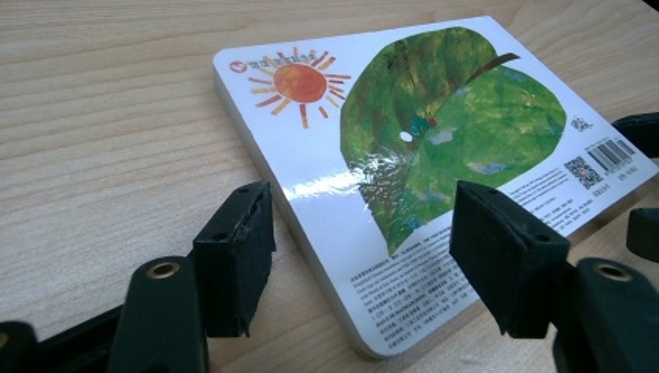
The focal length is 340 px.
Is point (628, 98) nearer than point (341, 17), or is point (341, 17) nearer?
point (341, 17)

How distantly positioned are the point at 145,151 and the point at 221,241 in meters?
0.073

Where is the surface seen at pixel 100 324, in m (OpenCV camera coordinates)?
(-0.043, 0.025, 0.062)

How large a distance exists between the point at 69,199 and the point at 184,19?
103 millimetres

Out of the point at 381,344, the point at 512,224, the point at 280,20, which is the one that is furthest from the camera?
the point at 280,20

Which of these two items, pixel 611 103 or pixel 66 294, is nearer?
pixel 66 294

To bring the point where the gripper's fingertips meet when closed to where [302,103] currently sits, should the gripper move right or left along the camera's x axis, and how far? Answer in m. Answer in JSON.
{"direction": "left", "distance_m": 0.020}

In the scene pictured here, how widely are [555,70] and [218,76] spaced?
0.227 meters

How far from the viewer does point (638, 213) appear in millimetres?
136

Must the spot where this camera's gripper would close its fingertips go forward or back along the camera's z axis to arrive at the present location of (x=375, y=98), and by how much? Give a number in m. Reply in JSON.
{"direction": "forward", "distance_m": 0.032}

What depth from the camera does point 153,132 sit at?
0.123m

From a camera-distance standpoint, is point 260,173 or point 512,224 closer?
point 512,224

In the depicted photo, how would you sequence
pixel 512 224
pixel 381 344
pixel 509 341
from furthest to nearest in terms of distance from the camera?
pixel 509 341
pixel 381 344
pixel 512 224

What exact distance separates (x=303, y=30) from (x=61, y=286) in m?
0.155

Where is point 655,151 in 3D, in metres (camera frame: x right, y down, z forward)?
(0.174, -0.019, 0.179)

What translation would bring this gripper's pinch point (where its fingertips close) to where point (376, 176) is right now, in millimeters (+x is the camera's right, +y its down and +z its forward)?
(8, -11, 11)

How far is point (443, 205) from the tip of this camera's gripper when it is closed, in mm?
34

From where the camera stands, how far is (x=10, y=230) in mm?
94

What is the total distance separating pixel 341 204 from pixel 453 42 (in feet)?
0.412

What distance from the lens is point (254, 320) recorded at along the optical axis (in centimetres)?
9.8

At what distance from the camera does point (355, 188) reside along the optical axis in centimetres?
11.9

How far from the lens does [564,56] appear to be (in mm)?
248

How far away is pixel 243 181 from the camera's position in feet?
0.400

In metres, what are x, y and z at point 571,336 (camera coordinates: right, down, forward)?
(0.044, 0.027, 0.060)

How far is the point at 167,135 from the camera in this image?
12.4 cm

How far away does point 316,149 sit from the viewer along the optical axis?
124 mm

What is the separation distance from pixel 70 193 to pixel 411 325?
112 millimetres
